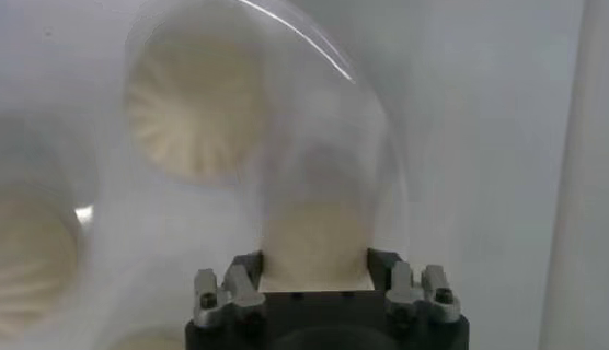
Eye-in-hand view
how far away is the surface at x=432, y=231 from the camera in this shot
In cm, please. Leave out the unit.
28.4
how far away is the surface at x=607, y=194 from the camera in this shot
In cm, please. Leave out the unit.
32.2
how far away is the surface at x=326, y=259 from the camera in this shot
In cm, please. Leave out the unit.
23.2
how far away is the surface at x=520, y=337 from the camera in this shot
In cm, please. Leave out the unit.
31.9
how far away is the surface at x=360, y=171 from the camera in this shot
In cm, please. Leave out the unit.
25.8
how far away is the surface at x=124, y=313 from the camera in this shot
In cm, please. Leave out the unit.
22.1
